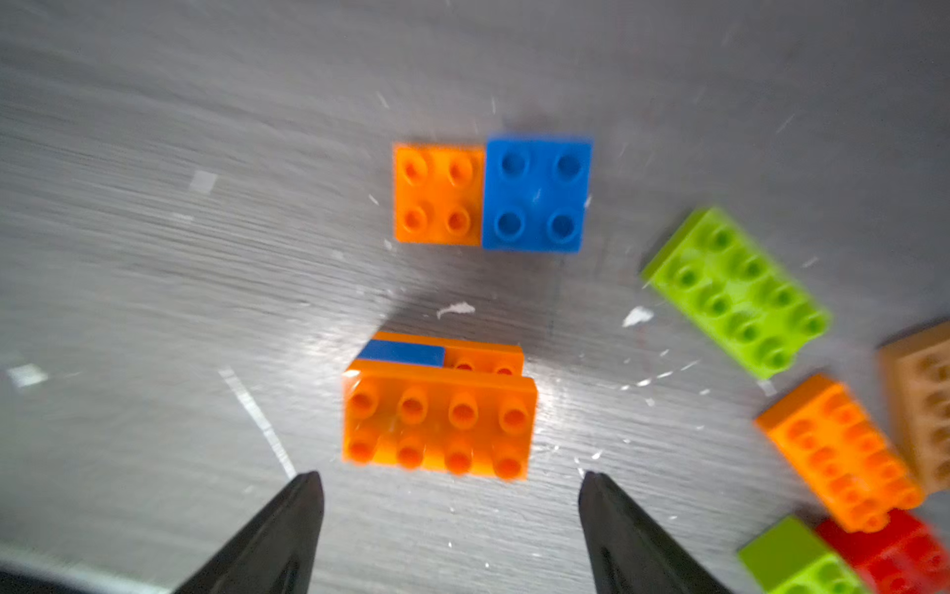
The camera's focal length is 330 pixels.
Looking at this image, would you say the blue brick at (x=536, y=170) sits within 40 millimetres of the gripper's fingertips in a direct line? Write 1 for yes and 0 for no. 0
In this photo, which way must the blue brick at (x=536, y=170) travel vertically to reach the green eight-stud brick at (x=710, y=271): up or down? down
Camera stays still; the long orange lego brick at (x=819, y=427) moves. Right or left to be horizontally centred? left
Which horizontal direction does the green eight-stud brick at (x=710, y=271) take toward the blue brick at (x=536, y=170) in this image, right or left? left
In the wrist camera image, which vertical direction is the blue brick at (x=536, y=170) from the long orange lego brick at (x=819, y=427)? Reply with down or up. up
